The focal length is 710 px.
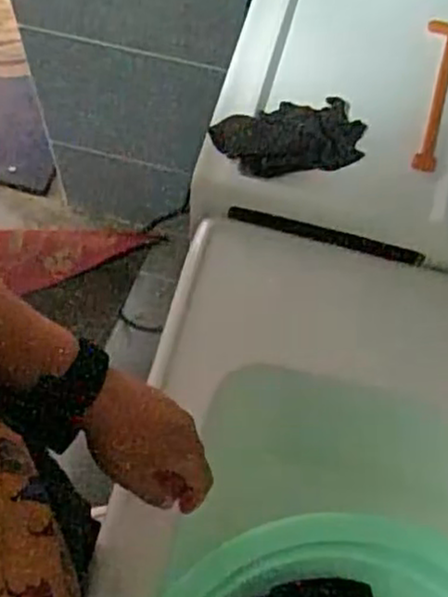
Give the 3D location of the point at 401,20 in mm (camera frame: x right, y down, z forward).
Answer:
(175, -276, 720)

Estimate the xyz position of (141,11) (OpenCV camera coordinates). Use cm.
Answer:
(-11.2, -38.7, 94.7)

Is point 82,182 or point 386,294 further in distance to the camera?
point 82,182

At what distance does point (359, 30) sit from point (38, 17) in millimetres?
534

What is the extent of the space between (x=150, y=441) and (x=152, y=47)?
2.360 ft

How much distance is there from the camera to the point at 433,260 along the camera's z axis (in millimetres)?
652

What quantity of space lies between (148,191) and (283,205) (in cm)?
80.2

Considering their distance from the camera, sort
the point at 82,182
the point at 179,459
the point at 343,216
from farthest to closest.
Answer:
the point at 82,182
the point at 343,216
the point at 179,459

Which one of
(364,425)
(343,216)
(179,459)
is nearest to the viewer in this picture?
(179,459)

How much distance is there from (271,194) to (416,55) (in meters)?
0.212

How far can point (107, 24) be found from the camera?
100.2 centimetres

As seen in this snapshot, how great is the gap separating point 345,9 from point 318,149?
0.172 meters

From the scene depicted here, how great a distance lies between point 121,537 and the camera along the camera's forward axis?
56.4cm

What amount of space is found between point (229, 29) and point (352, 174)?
0.416 m

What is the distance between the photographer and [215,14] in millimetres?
945

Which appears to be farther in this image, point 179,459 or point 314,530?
point 314,530

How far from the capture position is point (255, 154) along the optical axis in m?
0.654

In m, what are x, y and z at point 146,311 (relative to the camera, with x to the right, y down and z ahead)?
(-0.159, 0.027, 1.439)

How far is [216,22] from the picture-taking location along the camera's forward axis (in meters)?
0.961

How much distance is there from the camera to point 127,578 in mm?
557

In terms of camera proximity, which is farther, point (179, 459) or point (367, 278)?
point (367, 278)

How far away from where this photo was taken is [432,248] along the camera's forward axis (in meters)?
0.646

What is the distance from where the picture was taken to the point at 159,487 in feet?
1.566
